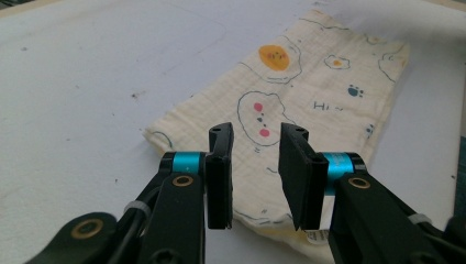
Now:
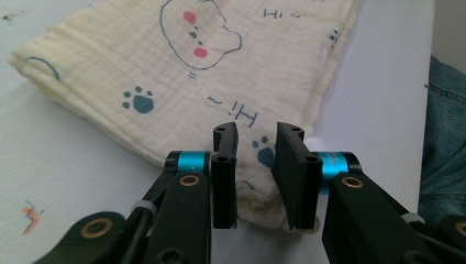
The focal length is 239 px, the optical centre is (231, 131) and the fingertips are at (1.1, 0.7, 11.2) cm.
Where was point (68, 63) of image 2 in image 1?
[177, 136]
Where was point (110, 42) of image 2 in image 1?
[203, 124]
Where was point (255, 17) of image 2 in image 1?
[307, 107]
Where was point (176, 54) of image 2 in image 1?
[246, 134]
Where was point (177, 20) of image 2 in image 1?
[249, 109]
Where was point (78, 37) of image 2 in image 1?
[184, 119]
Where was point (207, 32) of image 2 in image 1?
[270, 117]
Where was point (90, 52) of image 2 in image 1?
[191, 130]
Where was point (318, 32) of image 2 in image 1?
[357, 125]
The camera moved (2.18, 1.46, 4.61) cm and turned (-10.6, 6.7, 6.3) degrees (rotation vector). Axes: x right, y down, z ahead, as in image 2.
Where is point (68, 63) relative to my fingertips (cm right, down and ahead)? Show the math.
In image 1: (177, 136)
Lens distortion: small
Without the rotation = (177, 136) rotated by (10.6, -6.7, -6.3) degrees = (144, 99)
Disparity in x = 144 − 68 = 76 px
Pixels from centre = 144 − 231 = -87 px
Depth = (focal length × move right − pixels from centre × move ahead) / disparity = (239 × 2.18 − (-87) × 4.61) / 76 = (521.02 − (-401.07)) / 76 = 922.09 / 76 = 12.1 cm
Right of the camera ≈ -8.4 cm
Down from the camera ≈ -3.5 cm
Offset = (right, down, depth) − fingertips = (-8.4, -3.5, 12.1) − (1.1, 0.7, 11.2) = (-9.5, -4.2, 0.9) cm
Between the fingers? no
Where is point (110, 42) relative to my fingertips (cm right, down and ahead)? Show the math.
In image 1: (203, 124)
Lens distortion: small
Without the rotation = (203, 124) rotated by (10.6, -6.7, -6.3) degrees = (170, 83)
Disparity in x = 170 − 110 = 60 px
Pixels from centre = 170 − 231 = -61 px
Depth = (focal length × move right − pixels from centre × move ahead) / disparity = (239 × 2.18 − (-61) × 4.61) / 60 = (521.02 − (-281.21)) / 60 = 802.23 / 60 = 13.4 cm
Right of the camera = (x − centre x) × depth / focal length = (110 − 231) × 13.4 / 239 = -6.8 cm
Down from the camera = (y − centre y) × depth / focal length = (42 − 131) × 13.4 / 239 = -5.0 cm
Offset = (right, down, depth) − fingertips = (-6.8, -5.0, 13.4) − (1.1, 0.7, 11.2) = (-7.9, -5.7, 2.2) cm
Between the fingers? no
